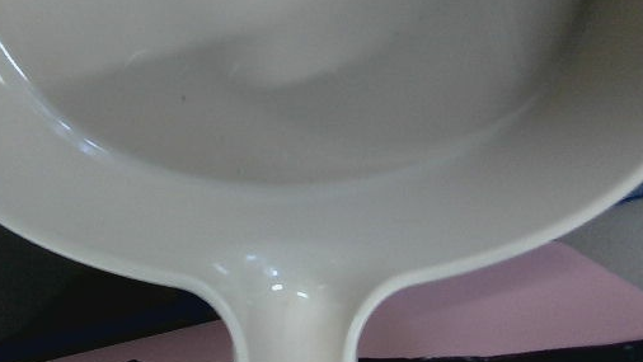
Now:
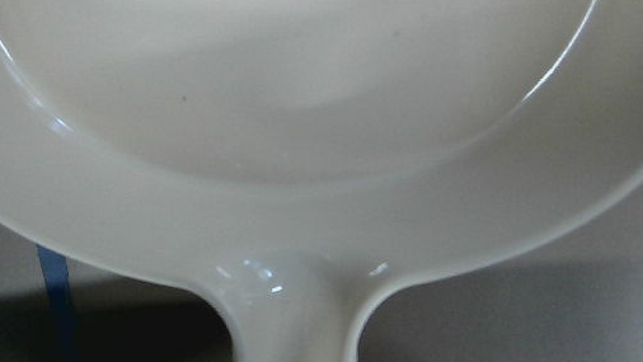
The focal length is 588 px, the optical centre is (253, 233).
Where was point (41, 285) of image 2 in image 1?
hidden
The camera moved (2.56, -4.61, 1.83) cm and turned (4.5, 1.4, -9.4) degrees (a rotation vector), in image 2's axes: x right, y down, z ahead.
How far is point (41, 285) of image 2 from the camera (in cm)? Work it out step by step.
Same point in image 1: hidden, so can't triangulate
Depth ~ 23.0 cm
